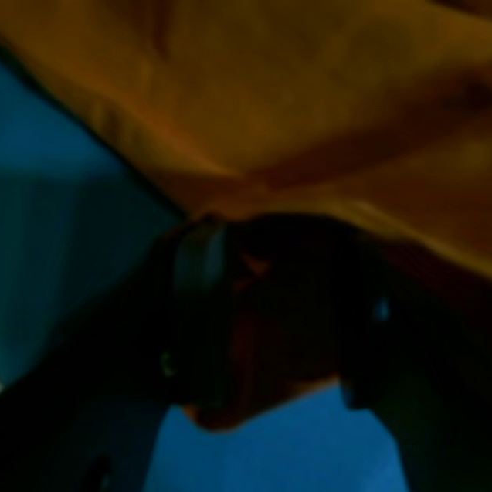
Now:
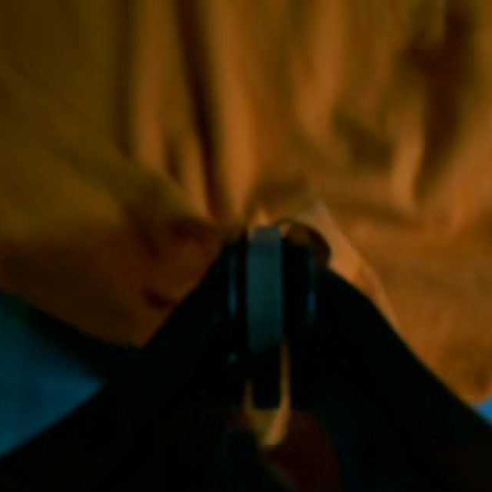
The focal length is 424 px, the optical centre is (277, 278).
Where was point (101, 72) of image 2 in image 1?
out of view
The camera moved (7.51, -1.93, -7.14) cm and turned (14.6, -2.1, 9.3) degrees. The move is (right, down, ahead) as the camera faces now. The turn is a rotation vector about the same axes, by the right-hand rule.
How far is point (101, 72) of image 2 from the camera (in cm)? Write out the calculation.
In image 1: out of view, so can't triangulate
Depth: about 23.7 cm
